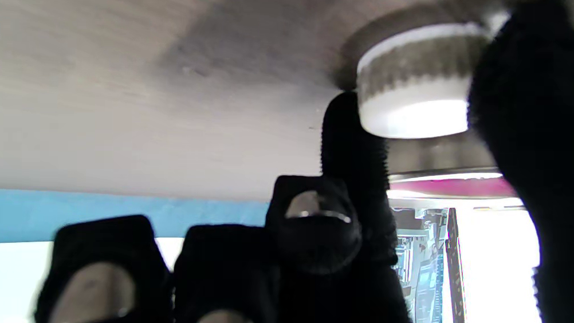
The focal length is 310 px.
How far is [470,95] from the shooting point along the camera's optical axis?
7.0cm

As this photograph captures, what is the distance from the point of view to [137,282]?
0.226ft

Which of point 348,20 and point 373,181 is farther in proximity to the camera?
point 373,181

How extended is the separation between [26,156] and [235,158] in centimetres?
12.5

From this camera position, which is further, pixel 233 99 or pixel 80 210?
pixel 80 210

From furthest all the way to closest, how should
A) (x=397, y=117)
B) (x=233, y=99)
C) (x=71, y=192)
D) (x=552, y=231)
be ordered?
(x=71, y=192)
(x=233, y=99)
(x=397, y=117)
(x=552, y=231)

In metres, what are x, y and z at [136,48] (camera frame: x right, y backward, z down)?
(-0.034, -0.069, -0.026)

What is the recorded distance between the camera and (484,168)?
0.384ft

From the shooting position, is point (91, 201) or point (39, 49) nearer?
point (39, 49)

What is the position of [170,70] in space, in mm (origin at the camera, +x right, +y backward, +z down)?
(-30, -80, -24)

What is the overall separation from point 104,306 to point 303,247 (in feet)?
0.151

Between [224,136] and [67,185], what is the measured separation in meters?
0.278

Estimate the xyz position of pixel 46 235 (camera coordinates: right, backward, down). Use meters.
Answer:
(-0.328, -0.400, 0.101)

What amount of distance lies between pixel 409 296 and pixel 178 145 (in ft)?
3.505

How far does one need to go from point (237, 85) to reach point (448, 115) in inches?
2.20

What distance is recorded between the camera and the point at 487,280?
4.457 feet

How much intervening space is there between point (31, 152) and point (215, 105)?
131mm

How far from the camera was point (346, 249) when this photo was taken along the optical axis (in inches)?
2.94

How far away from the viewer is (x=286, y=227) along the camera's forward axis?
0.076 metres

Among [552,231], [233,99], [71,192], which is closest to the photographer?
[552,231]

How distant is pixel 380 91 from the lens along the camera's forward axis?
0.077 m

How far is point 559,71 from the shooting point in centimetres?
5.7

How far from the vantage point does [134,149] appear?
161 mm
